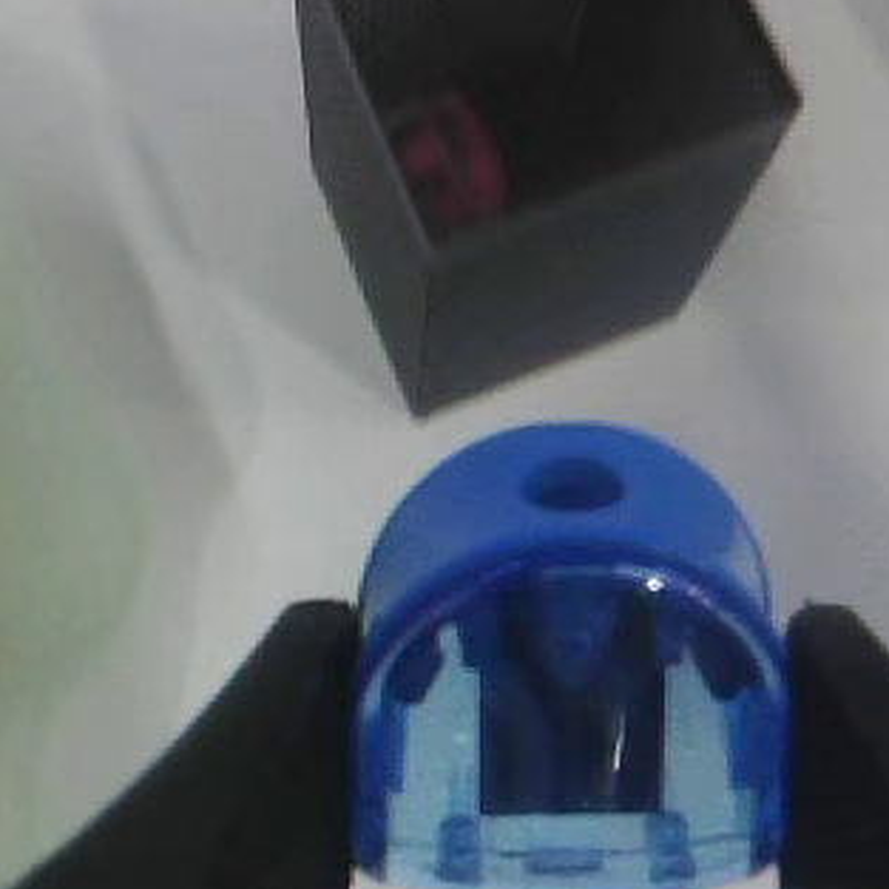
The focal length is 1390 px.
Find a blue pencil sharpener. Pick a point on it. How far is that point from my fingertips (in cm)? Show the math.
Where the fingertips would meet: pixel (572, 710), depth ≈ 12.0 cm
Blue pencil sharpener: pixel (572, 725), depth ≈ 10.2 cm
Ahead = object depth − fingertip depth = 10.2 − 12.0 = -1.8 cm
Right of the fingertips ≈ 0.0 cm
Down from the fingertips ≈ -0.4 cm
Distance = √(ahead² + right² + down²) = √((-1.8)² + 0.0² + (-0.4)²) = 1.8 cm
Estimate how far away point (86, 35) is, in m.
0.34
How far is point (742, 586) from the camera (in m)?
0.10
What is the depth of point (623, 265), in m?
0.28
